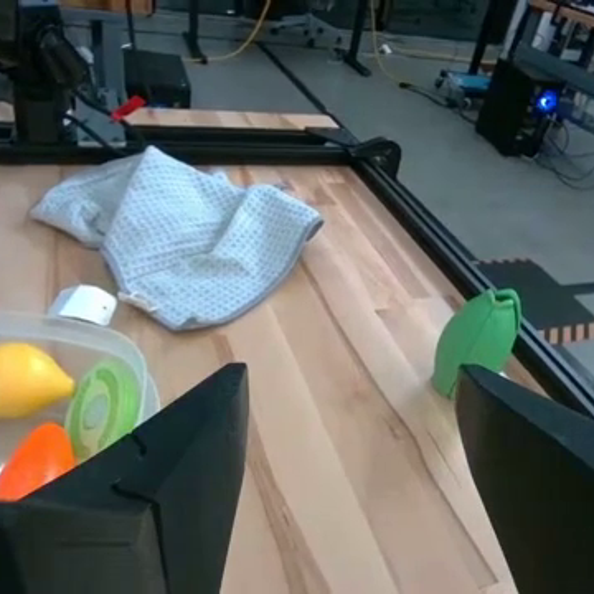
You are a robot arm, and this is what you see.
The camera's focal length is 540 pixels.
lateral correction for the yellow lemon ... left
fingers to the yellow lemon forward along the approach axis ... 7 in
